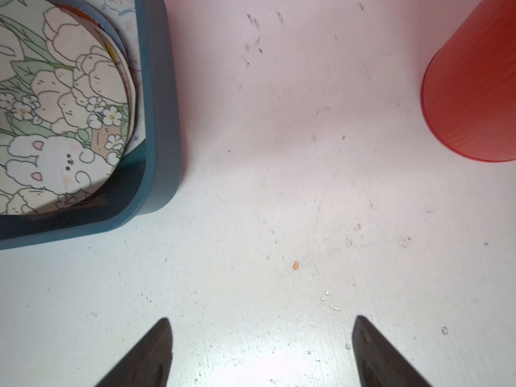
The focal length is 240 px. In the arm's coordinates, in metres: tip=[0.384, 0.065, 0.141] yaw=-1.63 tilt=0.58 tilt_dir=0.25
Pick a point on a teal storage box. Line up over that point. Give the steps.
Teal storage box: at (141, 186)
Where the gripper would land: (293, 265)
Gap right in the picture ≈ -0.110 m
Gap up in the picture ≈ 0.063 m
Picture right, in the arm's axes = (cos(yaw), sin(yaw)) = (cos(-1.63), sin(-1.63)) = (-0.059, -0.998)
Picture up, in the arm's axes = (-sin(yaw), cos(yaw)) = (0.998, -0.059)
Move = gap right × picture right + gap up × picture up = -0.110 × (-0.059, -0.998) + 0.063 × (0.998, -0.059) = (0.069, 0.106) m
Goal = tip + move = (0.384, 0.065) + (0.069, 0.106) = (0.453, 0.171) m
Distance to move = √(0.069² + 0.106²) = 0.126 m
Lined up already (within 0.02 m)? 0.126 ≥ 0.02, so no
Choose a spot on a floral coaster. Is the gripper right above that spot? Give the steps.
Floral coaster: at (27, 79)
Where the gripper would land: (293, 265)
Gap right in the picture ≈ -0.253 m
Gap up in the picture ≈ 0.163 m
Picture right, in the arm's axes = (cos(yaw), sin(yaw)) = (cos(-1.63), sin(-1.63)) = (-0.059, -0.998)
Picture up, in the arm's axes = (-sin(yaw), cos(yaw)) = (0.998, -0.059)
Move = gap right × picture right + gap up × picture up = -0.253 × (-0.059, -0.998) + 0.163 × (0.998, -0.059) = (0.178, 0.243) m
Goal = tip + move = (0.384, 0.065) + (0.178, 0.243) = (0.562, 0.308) m
Distance to move = √(0.178² + 0.243²) = 0.301 m
Lined up (within 0.02 m)? 0.301 ≥ 0.02, so no
